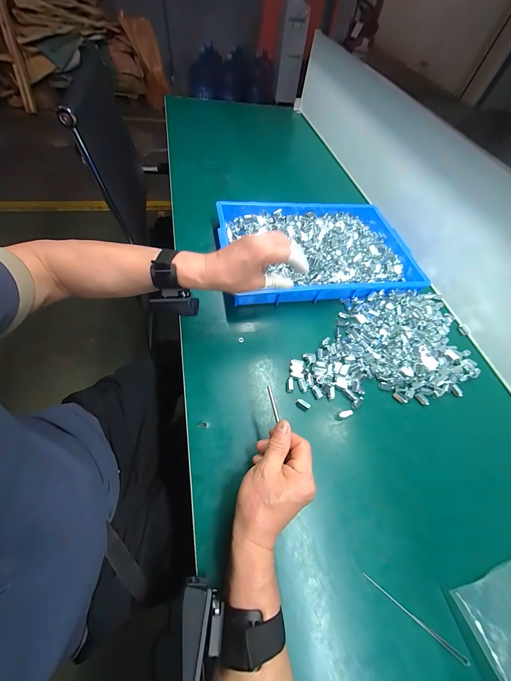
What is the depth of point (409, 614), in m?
0.28
